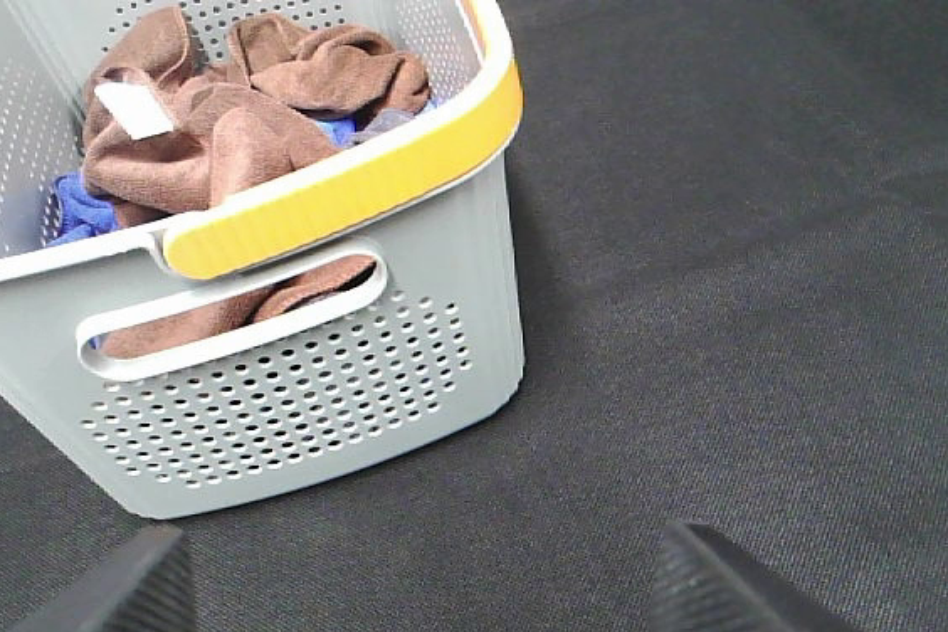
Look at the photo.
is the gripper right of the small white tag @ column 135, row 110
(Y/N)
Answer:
Y
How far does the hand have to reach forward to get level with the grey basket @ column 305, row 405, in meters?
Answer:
0.246 m
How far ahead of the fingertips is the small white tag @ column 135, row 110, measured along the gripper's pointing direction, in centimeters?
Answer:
31.3 cm
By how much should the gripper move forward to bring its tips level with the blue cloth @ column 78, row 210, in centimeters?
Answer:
39.3 cm
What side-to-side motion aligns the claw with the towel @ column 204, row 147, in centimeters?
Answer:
10.9 cm left
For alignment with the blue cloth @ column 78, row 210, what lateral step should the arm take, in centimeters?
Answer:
19.6 cm left
